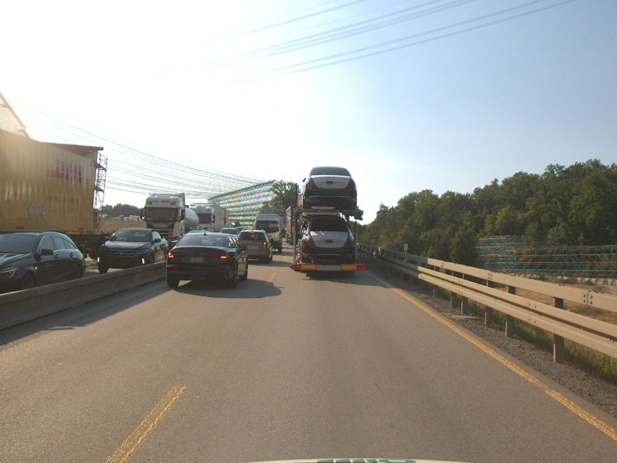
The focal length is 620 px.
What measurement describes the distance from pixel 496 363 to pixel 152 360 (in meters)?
4.09

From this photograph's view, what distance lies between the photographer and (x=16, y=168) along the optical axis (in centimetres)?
1774

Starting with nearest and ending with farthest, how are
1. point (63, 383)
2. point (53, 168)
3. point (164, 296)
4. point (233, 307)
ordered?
1. point (63, 383)
2. point (233, 307)
3. point (164, 296)
4. point (53, 168)

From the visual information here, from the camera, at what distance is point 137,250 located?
21.6 m

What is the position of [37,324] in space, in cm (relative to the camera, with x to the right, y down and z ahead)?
(-435, 142, 1019)

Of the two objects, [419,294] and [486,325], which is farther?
[419,294]

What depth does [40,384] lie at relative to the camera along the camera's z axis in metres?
6.34

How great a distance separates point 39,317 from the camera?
10.7m

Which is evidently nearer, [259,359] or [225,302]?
[259,359]

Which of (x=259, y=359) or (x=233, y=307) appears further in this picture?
(x=233, y=307)

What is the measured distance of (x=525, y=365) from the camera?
24.0 feet

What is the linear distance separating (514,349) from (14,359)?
6.41 meters

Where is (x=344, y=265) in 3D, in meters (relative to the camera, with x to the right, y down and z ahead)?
(1.20, 1.09, 20.81)

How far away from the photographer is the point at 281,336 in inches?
361

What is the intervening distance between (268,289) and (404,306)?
468 cm

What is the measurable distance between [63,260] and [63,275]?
15.6 inches

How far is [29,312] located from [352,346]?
5562mm

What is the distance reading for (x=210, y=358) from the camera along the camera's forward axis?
7.63 metres

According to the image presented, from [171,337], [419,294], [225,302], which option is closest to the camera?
[171,337]

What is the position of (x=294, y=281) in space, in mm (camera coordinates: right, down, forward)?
(-433, 1497, 19722)

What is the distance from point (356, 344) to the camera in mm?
8623

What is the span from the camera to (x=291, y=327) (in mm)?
10170

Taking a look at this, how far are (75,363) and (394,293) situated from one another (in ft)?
32.8
